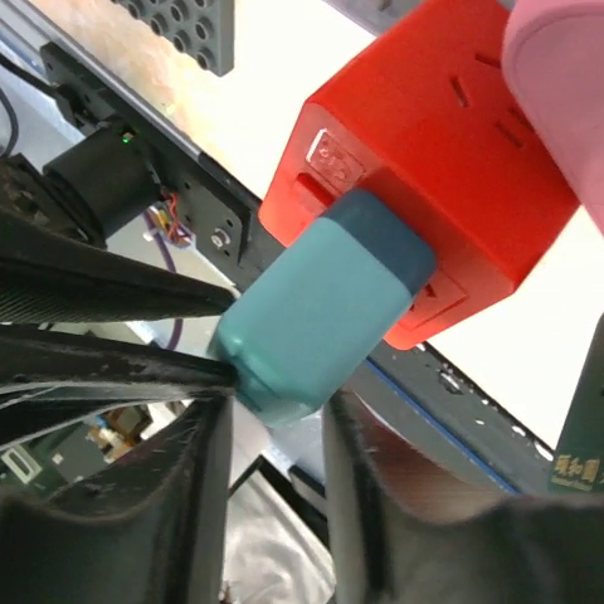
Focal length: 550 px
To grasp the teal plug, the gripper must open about 0.025 metres.
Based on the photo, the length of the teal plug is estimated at 0.049 metres.
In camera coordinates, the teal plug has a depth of 0.102 metres.
